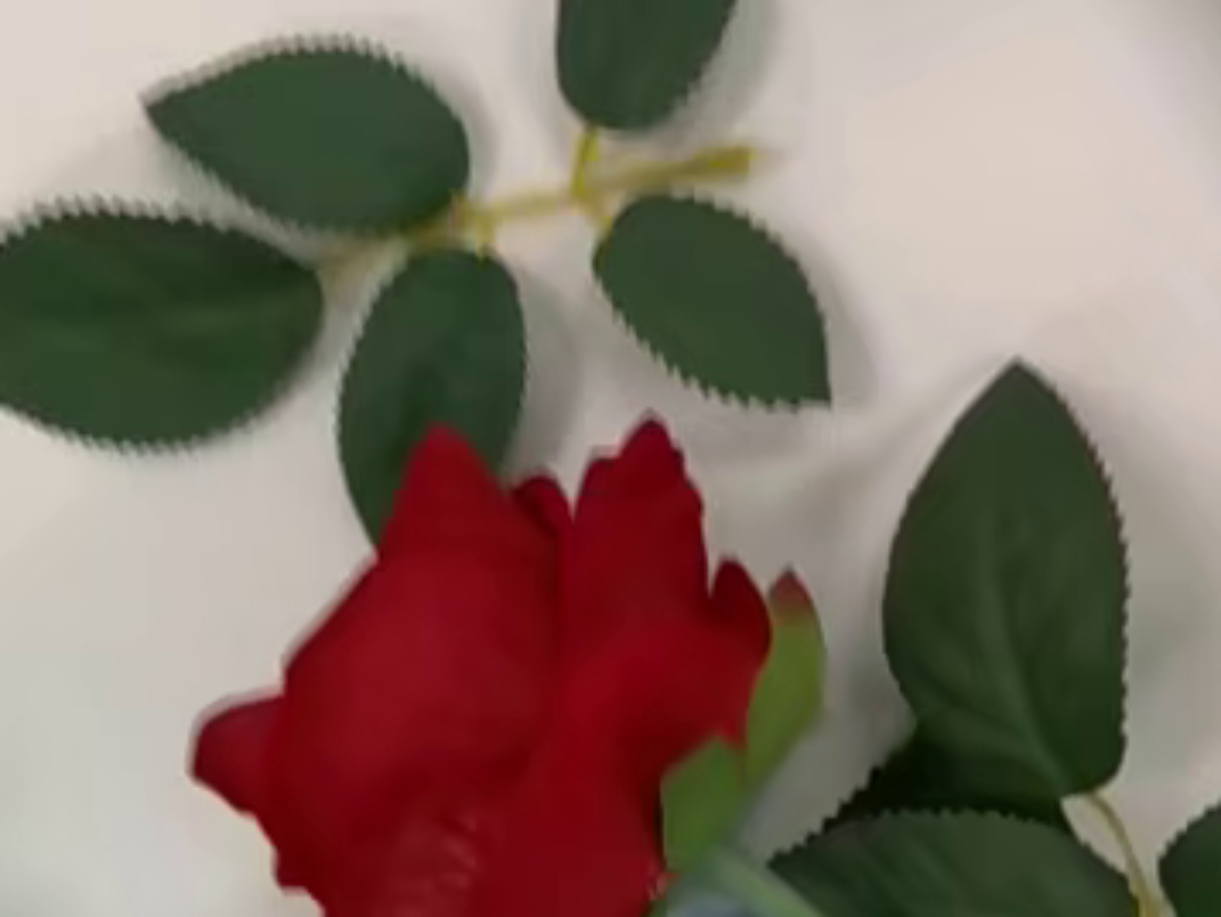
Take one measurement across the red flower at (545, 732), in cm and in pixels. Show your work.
Real size ≈ 4.8 cm
Opposite edges: (357, 586), (657, 819)
Size in the image = √((657 - 357)² + (819 - 586)²) = 380 px
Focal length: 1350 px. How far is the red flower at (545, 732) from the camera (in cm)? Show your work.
Depth = focal length · real size / size in the image = 1350 · 4.8 / 380 = 17.1 cm
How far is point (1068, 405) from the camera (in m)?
0.22
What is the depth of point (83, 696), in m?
0.24
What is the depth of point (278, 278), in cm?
22.4
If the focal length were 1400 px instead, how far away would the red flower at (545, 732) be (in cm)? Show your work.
Depth = focal length · real size / size in the image = 1400 · 4.8 / 380 = 17.7 cm
